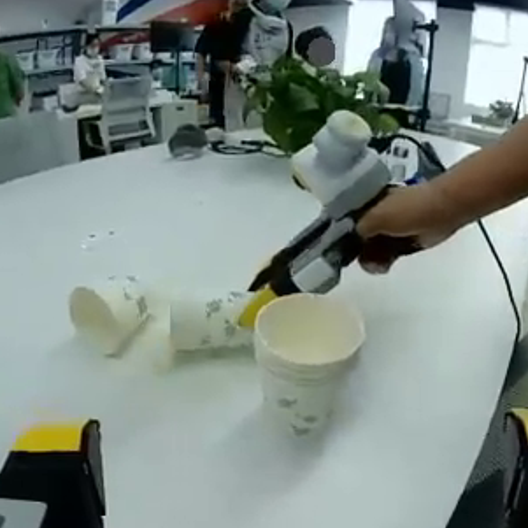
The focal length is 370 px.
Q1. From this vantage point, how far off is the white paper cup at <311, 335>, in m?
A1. Somewhere near 0.260 metres.

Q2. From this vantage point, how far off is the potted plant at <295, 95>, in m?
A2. Somewhere near 0.796 metres.

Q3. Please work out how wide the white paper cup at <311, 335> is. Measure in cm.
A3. Something like 6.2 centimetres.

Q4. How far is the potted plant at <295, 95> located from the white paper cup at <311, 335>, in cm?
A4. Around 67.5 centimetres.

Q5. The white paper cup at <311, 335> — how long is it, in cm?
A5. Probably 9.4 centimetres.

